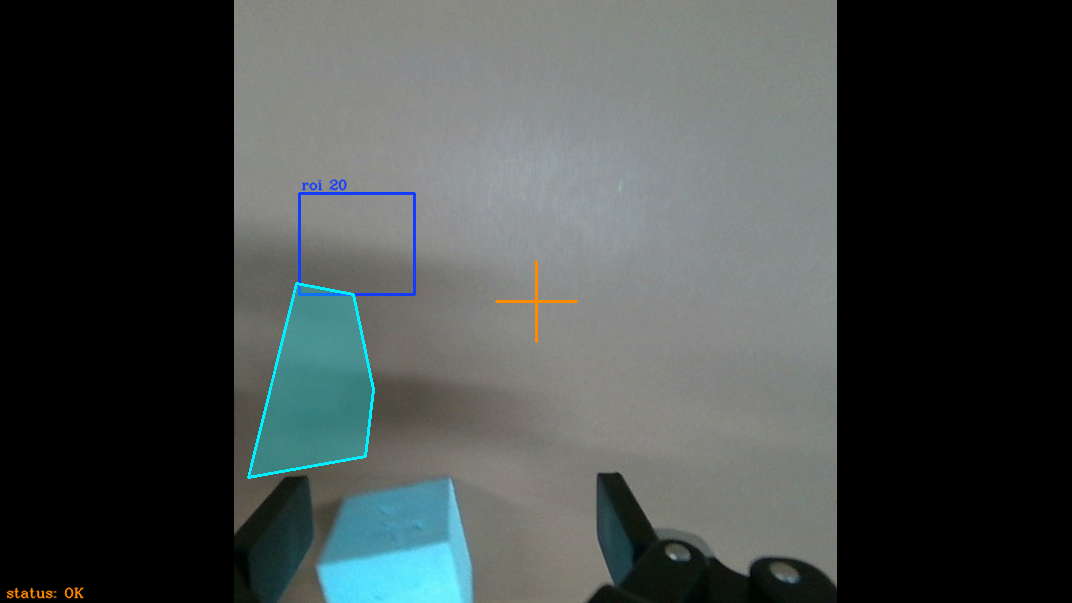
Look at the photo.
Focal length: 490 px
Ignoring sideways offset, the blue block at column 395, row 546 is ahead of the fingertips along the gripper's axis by 52 mm.
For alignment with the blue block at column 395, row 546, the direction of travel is left.
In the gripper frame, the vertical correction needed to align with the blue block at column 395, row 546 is 58 mm down.
